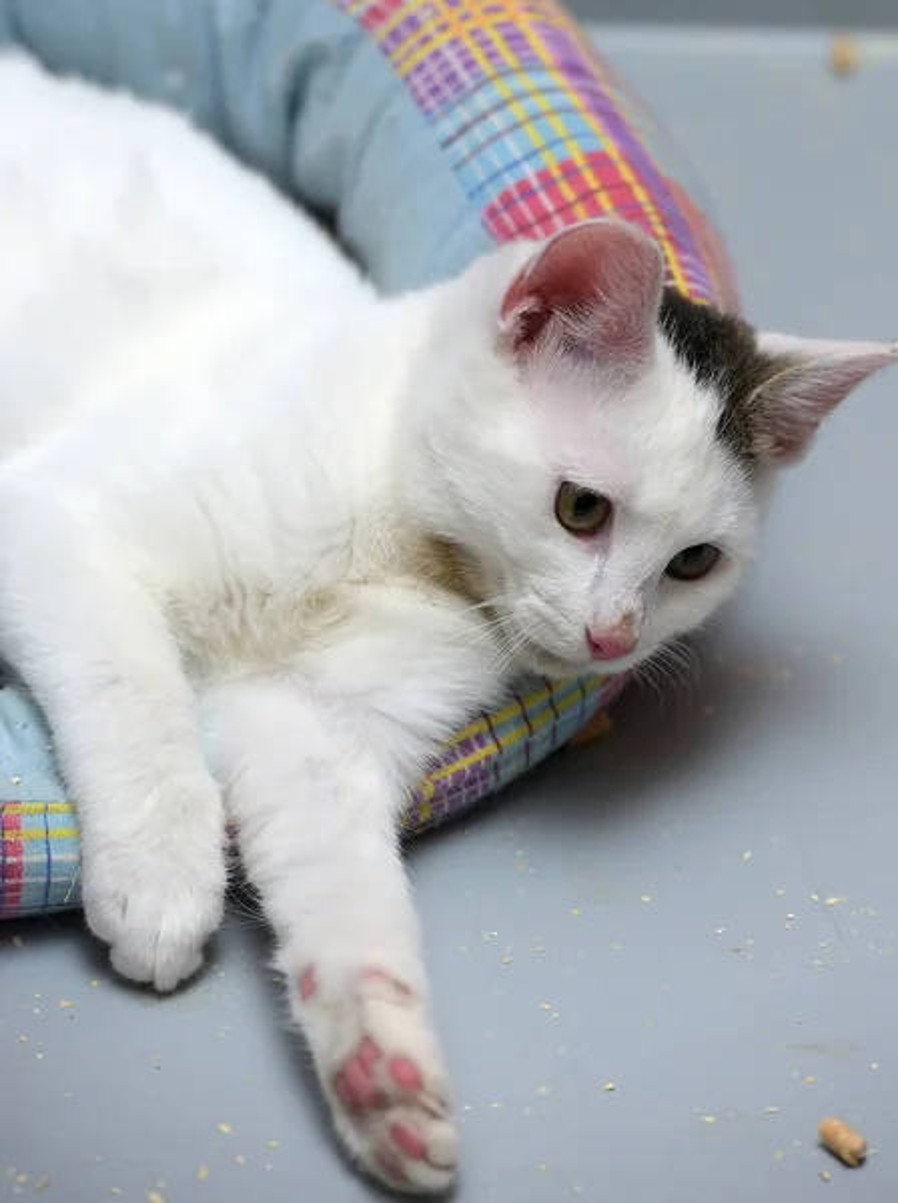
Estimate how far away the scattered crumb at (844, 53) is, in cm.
96.5
